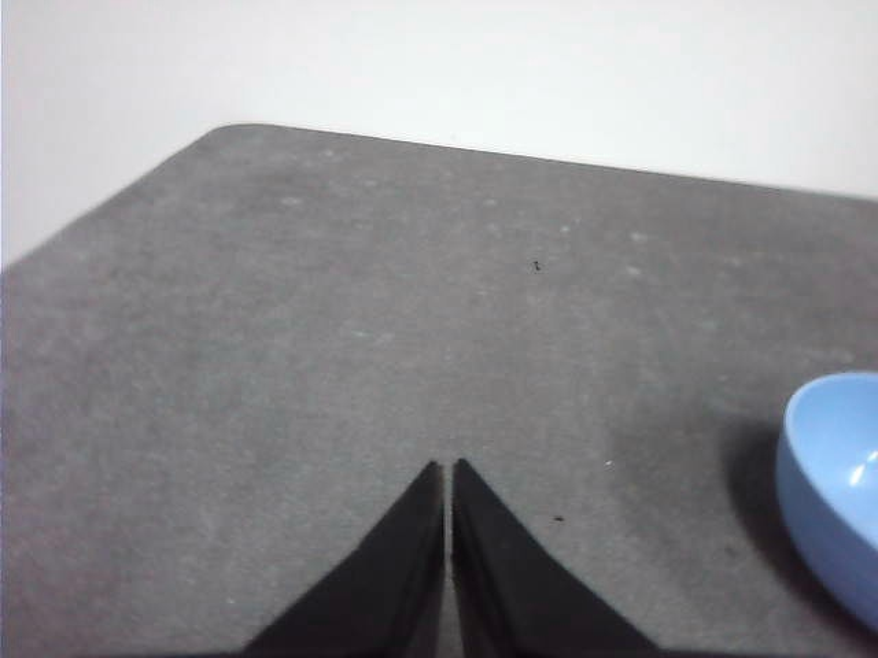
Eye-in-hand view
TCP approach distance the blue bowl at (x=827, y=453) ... 14.5 centimetres
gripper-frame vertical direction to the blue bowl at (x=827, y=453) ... down
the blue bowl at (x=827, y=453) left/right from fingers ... right 17.3 centimetres
